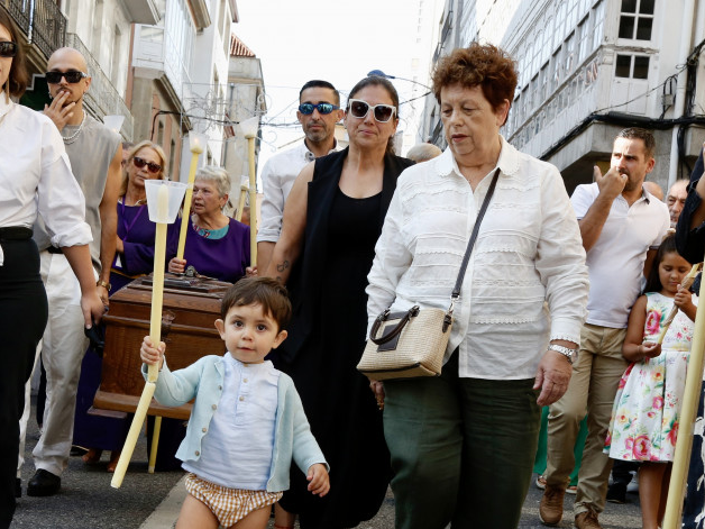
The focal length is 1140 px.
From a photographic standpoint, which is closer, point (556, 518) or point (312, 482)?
point (312, 482)

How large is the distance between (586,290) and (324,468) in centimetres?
118

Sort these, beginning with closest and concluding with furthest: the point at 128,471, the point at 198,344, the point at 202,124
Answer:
1. the point at 198,344
2. the point at 128,471
3. the point at 202,124

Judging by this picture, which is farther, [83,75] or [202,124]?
[202,124]

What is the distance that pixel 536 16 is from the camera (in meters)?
30.8

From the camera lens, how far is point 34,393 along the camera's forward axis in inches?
406

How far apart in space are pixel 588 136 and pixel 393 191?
18071 mm

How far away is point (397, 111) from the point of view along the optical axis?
529cm

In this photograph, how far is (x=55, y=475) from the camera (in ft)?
20.8

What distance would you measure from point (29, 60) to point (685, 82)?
1294 cm

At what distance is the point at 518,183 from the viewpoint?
417 centimetres

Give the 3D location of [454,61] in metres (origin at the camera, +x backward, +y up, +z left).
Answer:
(-4.22, 0.75, -0.38)

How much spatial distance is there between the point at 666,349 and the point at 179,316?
286 cm

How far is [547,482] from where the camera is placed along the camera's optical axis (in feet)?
22.9

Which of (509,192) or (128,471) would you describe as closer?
(509,192)

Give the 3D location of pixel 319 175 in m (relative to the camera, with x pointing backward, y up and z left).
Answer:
(-5.25, 0.41, 0.15)

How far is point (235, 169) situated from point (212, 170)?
6503cm

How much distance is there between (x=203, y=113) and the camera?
46.5m

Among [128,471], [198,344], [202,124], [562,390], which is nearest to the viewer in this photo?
[562,390]

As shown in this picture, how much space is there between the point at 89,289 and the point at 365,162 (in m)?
1.38

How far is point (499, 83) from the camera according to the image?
13.9 feet

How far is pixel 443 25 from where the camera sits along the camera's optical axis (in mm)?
68236

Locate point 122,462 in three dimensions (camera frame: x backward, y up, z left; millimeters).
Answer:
(-3365, -586, 681)
